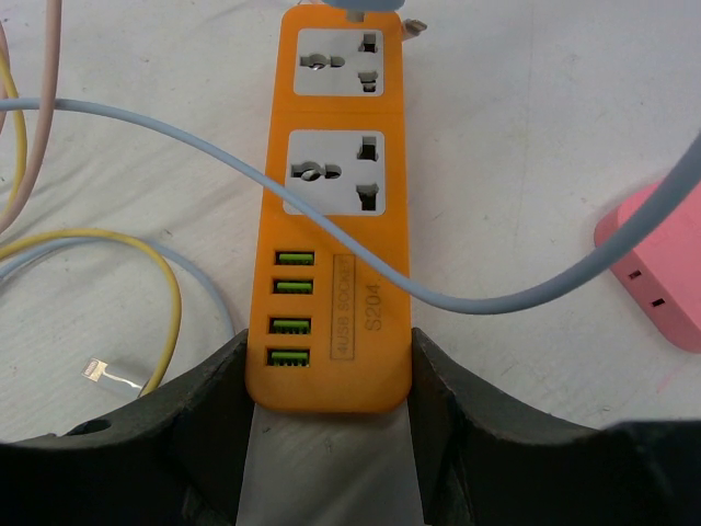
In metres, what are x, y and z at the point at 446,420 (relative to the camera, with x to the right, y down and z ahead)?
(0.019, 0.032, 0.089)

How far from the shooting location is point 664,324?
160 mm

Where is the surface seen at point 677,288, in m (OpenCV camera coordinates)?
(0.116, 0.008, 0.153)

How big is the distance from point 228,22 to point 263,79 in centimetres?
4.2

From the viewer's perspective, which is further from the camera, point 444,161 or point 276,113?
point 444,161

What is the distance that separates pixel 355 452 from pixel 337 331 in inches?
1.84

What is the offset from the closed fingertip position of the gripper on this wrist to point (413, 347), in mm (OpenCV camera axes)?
(25, 0, -20)

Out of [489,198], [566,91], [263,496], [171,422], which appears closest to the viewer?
[171,422]

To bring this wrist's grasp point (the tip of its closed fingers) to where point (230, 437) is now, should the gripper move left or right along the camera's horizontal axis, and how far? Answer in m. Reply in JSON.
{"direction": "left", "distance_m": 0.024}

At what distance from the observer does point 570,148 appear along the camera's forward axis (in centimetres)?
19.2

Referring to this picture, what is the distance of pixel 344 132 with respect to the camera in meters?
0.150

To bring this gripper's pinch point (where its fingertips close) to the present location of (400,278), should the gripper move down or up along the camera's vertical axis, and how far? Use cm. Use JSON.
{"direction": "up", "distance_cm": 2.1}

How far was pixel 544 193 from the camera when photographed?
0.183 meters

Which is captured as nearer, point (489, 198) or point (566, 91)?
point (489, 198)

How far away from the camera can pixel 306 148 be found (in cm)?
14.8

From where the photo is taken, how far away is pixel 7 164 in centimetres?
17.6

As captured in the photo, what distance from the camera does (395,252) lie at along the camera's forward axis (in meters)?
0.135

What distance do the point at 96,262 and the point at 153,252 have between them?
24 millimetres

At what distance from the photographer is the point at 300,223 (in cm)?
13.8

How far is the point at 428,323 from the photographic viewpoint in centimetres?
16.0

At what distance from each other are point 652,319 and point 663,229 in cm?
3.5

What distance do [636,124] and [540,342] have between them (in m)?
0.121

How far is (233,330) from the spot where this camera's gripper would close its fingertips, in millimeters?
37

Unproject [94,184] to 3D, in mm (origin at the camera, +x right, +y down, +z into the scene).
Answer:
(-109, -34, 175)

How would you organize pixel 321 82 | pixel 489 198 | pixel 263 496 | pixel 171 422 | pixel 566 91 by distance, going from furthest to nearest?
pixel 566 91, pixel 489 198, pixel 321 82, pixel 263 496, pixel 171 422

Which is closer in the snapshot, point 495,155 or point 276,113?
point 276,113

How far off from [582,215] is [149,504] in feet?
0.595
